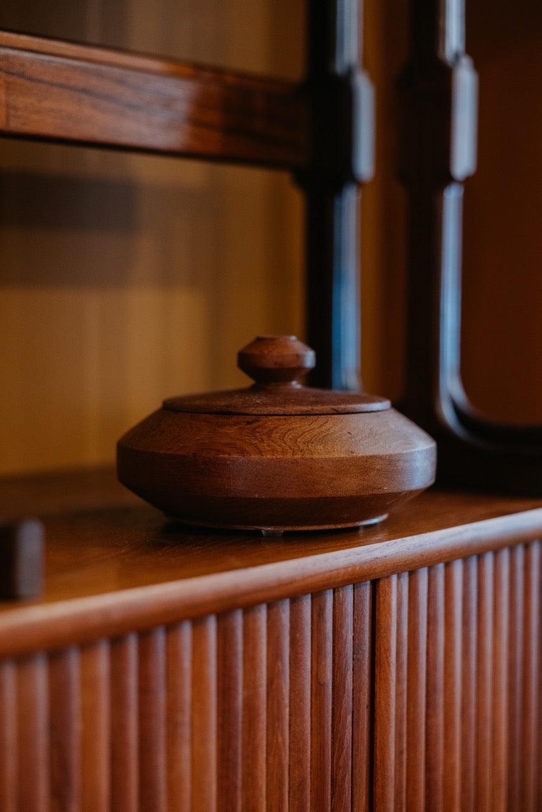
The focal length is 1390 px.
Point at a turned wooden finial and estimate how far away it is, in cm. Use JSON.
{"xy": [276, 360], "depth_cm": 98.3}
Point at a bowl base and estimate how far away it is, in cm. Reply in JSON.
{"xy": [281, 530], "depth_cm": 94.7}
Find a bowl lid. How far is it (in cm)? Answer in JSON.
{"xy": [277, 386], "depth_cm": 99.7}
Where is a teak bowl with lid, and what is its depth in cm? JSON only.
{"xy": [275, 452], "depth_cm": 91.7}
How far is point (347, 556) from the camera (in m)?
0.906
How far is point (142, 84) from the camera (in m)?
1.154
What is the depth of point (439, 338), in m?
1.198
